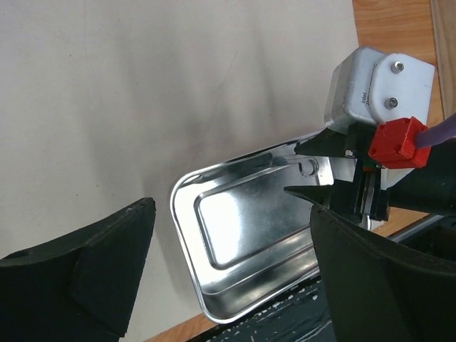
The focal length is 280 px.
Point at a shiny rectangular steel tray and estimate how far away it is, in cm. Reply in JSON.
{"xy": [244, 231], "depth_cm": 33.2}
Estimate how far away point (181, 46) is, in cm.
29.1
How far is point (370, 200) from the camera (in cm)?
18.0
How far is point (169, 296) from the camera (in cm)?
29.8
